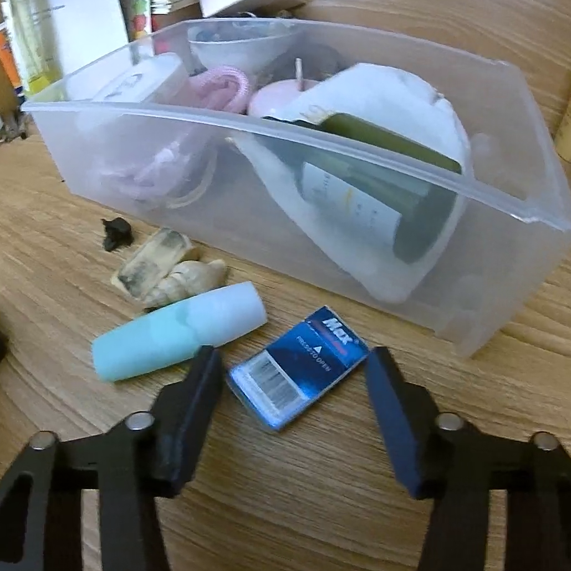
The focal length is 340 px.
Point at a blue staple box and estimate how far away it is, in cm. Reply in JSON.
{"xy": [297, 375], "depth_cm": 11.6}
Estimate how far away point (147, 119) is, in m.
0.106
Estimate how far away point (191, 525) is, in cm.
8.8
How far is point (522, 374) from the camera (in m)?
0.118
